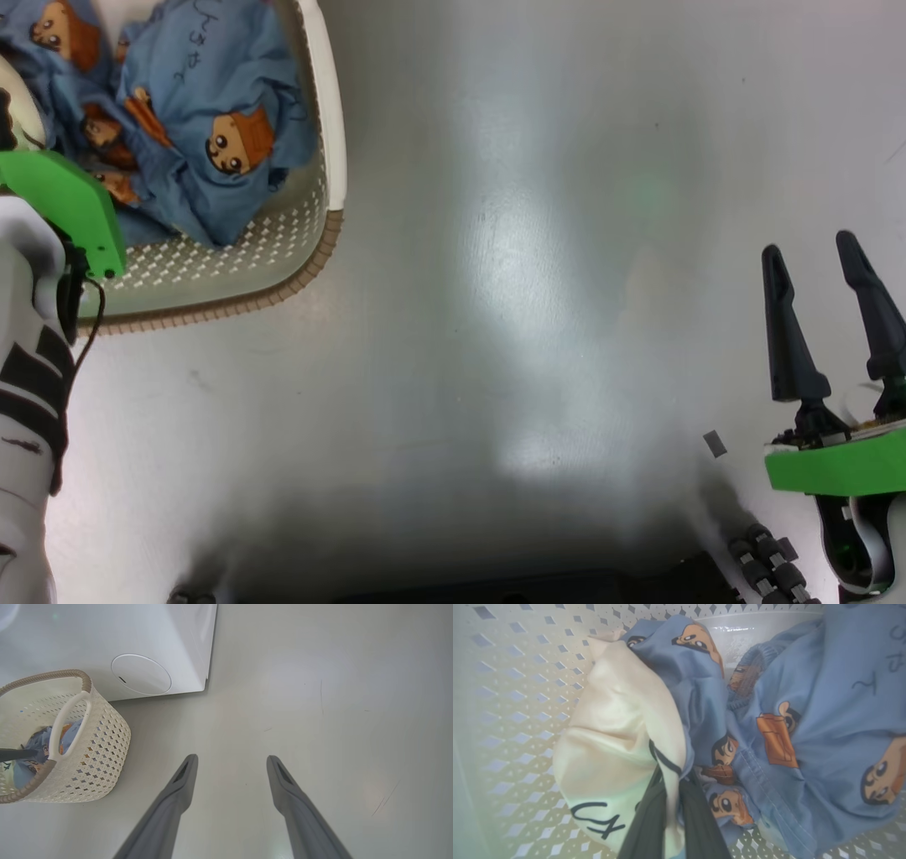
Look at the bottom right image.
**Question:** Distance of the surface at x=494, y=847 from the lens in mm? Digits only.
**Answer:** 87

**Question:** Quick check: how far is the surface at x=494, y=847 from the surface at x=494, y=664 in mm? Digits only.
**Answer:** 97

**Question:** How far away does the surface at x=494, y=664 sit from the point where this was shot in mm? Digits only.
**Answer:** 85

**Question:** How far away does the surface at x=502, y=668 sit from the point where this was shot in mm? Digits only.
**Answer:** 89

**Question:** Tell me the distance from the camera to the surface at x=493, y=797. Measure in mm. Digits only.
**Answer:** 91

